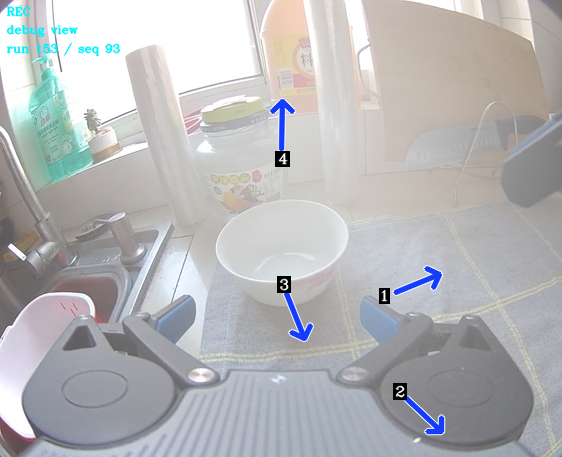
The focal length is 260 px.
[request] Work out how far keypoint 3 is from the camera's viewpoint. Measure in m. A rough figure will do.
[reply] Approximately 0.19 m.
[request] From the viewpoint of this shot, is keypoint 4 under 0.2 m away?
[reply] No.
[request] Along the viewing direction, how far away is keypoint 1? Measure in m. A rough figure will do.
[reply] Approximately 0.21 m.
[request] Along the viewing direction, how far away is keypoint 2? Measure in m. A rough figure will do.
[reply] Approximately 0.03 m.
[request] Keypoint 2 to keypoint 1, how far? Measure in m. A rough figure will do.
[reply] Approximately 0.21 m.
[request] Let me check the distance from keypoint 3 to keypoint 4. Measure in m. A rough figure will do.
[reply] Approximately 0.31 m.
